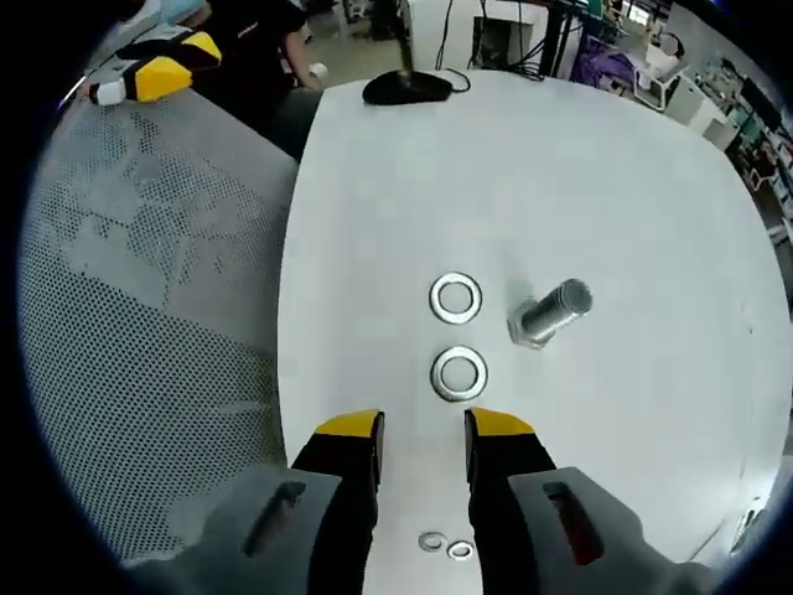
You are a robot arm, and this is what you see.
Which vertical direction in the image is the black mouse from the washer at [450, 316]? Answer up or down.
=> Up
is a 2 cm opening between the fingers too small for the washer?
=> Yes
